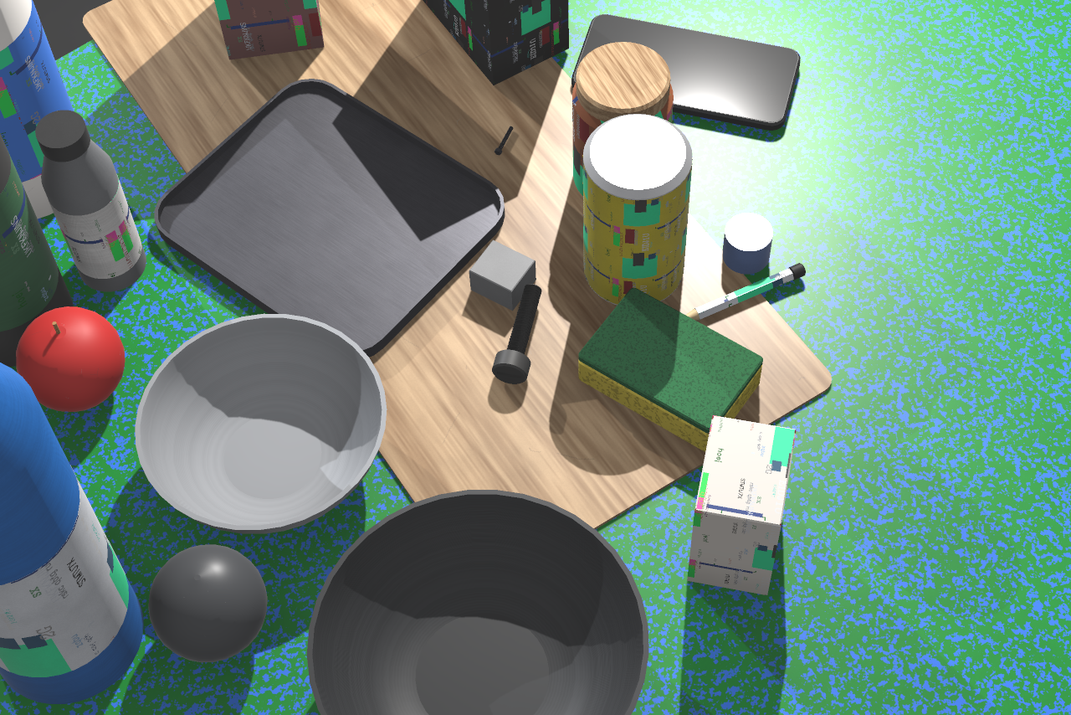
Q1. From the camera, how far is the point at (74, 203) in cm? Answer in JSON.
A1. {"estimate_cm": 108.9}

Q2. What is the true 3D distance from the bottle @ (89, 203) to the point at (74, 203) in cm? Answer in JSON.
A2. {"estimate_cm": 0.9}

Q3. What distance separates the point at (174, 290) from the camera in cm? Answer in JSON.
A3. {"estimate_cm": 116.8}

Q4. Would the pencil @ (748, 292) be more than 80 cm from the camera in this shot? Answer in JSON.
A4. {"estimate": true}

Q5. In this picture, how far from the camera is the bottle @ (89, 203) in cm? Answer in JSON.
A5. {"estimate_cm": 109.2}

Q6. Distance between the cap @ (747, 243) and the pencil @ (748, 292) please
I need it in cm. Answer in JSON.
A6. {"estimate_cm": 3.2}

